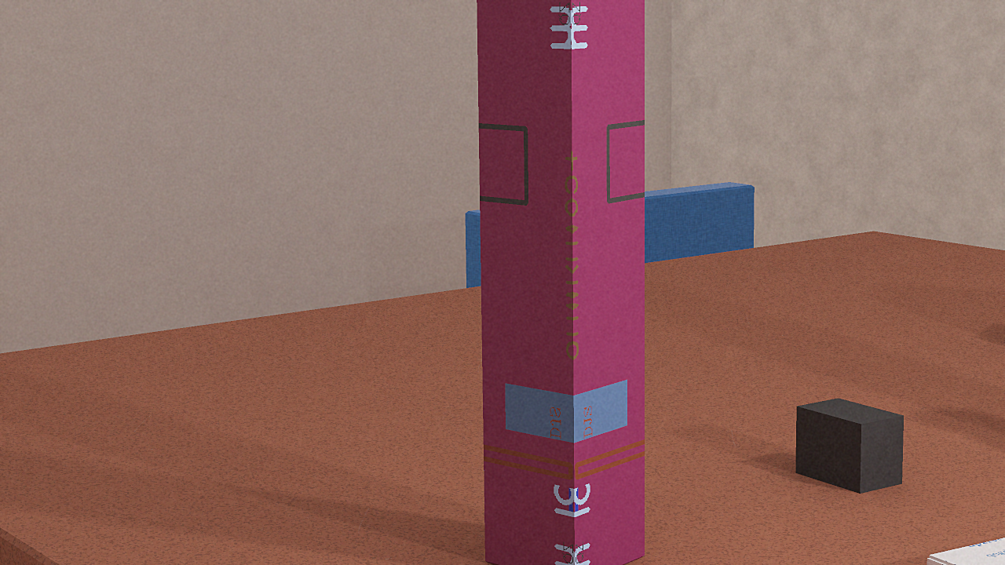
(1) Please give distance of the point at (677, 115) from the block located at (849, 445).
Solution: 404 centimeters
(2) What's the as-the-crow-flies distance from the point at (929, 45) to the point at (908, 135)?
Solution: 21 centimeters
(3) What's the camera depth reading for the point at (908, 135)?
Solution: 417 centimeters
